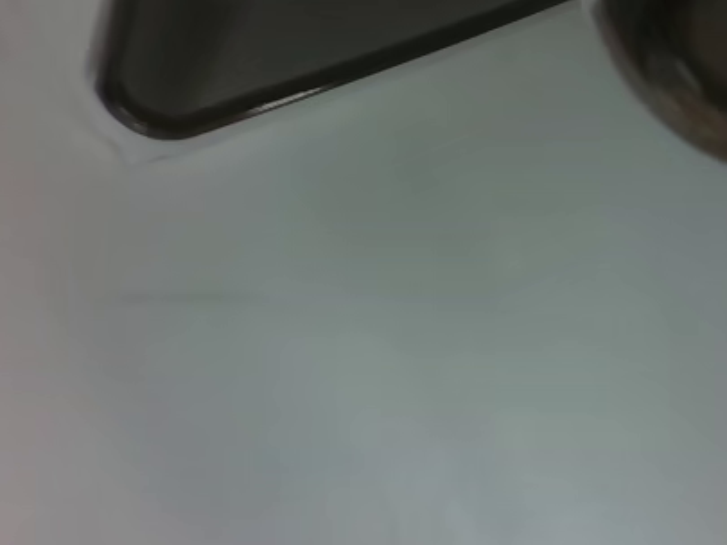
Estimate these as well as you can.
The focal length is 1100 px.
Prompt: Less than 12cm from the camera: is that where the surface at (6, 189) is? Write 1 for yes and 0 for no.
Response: 0

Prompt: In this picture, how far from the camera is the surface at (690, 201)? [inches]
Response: 12.4in, roughly.

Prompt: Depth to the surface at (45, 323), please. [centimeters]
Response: It's 26.9cm away.

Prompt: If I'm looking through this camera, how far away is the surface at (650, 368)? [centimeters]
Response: Estimated at 30.5cm.

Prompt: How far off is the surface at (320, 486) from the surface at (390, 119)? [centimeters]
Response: Best guess: 9.9cm.

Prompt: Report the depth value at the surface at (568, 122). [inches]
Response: Close to 12.1in.

